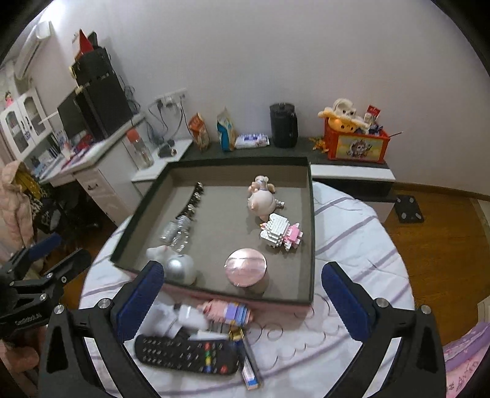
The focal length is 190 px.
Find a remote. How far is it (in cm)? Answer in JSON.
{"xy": [215, 357], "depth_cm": 15.3}
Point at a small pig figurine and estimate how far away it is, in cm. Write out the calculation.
Pixel: (262, 203)
Edges: (251, 211), (272, 194)
Size in pixels = sqrt((272 - 251)^2 + (211 - 194)^2) = 27 px
Physical size: about 3.9 cm
Distance = focal length * physical size / size in pixels = 190 * 3.9 / 27 = 27.4 cm
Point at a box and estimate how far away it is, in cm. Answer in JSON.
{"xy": [223, 227], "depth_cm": 30.3}
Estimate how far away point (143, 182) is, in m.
1.014
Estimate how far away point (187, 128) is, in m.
1.127
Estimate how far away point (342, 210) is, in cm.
27.9
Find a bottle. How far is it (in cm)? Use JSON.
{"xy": [143, 155], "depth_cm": 100.3}
